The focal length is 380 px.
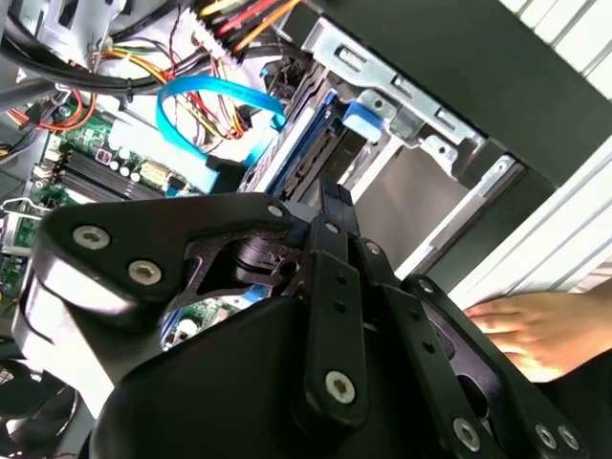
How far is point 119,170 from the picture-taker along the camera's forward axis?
311mm

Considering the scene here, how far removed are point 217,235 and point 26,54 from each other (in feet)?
0.602

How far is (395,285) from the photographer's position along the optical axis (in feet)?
0.375

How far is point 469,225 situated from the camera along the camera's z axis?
16.9cm

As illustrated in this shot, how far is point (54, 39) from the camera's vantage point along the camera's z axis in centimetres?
22.7

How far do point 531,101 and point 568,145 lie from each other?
26 mm

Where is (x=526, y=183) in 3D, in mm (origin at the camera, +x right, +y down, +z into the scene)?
(93, -19, 158)

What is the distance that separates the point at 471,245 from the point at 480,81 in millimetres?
72

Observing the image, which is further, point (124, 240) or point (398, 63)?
point (398, 63)

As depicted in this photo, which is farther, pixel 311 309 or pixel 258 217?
pixel 258 217

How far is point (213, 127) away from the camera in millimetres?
246

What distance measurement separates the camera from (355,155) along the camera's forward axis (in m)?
0.172

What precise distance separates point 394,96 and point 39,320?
13.1 cm

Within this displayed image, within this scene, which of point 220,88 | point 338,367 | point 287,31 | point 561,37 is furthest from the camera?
point 561,37

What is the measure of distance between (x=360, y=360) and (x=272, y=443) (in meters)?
0.022

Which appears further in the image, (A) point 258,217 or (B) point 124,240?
(A) point 258,217

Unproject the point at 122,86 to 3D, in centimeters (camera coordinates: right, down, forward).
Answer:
(-11.7, -9.0, 24.0)

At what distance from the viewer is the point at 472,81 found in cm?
13.8

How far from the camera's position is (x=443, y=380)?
0.077 metres

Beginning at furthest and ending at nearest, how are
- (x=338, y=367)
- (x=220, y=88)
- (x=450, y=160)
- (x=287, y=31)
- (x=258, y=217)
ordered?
(x=220, y=88) → (x=450, y=160) → (x=287, y=31) → (x=258, y=217) → (x=338, y=367)

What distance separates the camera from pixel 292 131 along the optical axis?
0.174 metres

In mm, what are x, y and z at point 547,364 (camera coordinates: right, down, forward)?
(241, 136, 372)
